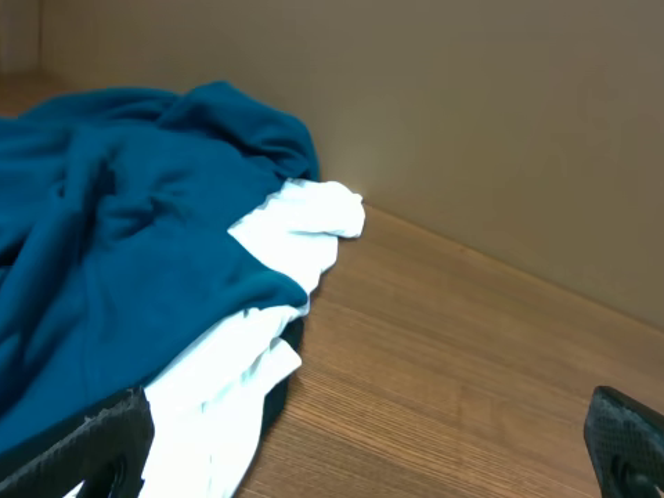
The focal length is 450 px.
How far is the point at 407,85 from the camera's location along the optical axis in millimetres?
537

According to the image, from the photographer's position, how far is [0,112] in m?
0.521

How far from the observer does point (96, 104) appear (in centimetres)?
56.3

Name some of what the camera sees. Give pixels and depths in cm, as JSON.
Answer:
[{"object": "blue shirt", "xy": [68, 262], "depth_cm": 29.7}]

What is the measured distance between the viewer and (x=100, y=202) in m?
0.346

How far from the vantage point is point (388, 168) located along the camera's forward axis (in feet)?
1.943

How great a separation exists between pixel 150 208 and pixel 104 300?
0.329ft

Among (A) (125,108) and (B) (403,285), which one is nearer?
(B) (403,285)

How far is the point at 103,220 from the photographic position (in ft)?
1.114

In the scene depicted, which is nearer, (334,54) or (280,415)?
(280,415)

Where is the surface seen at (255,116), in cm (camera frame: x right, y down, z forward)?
(-9.1, -16.0, 55.5)

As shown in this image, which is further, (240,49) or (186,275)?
(240,49)

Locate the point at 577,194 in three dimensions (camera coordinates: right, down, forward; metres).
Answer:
(0.312, -0.070, 0.543)

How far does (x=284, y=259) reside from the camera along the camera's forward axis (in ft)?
1.399

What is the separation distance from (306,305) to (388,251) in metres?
0.173

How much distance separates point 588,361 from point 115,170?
517mm

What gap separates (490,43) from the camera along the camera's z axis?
1.610 feet

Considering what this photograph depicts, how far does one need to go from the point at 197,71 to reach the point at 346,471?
519mm
